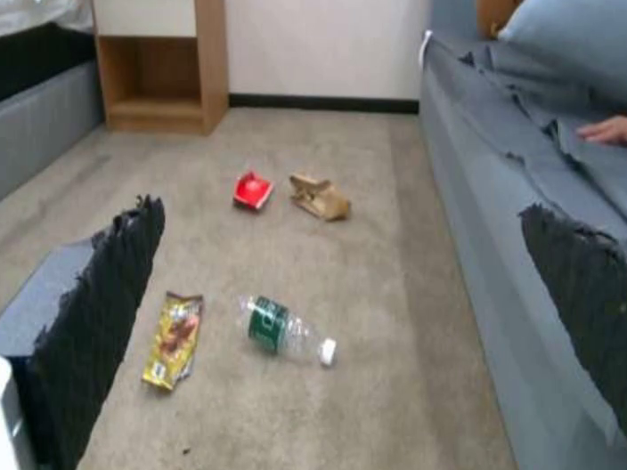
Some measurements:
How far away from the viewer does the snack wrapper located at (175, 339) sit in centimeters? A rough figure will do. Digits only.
78

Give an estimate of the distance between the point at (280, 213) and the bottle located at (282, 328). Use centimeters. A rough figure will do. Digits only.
46

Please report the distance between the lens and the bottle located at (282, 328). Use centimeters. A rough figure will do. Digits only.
74

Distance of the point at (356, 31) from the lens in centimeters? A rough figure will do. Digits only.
174

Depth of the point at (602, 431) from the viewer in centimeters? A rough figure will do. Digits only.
42

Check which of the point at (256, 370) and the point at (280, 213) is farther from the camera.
point at (280, 213)

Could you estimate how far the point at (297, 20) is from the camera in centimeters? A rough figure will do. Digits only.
175

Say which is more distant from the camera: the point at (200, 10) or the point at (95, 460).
point at (200, 10)

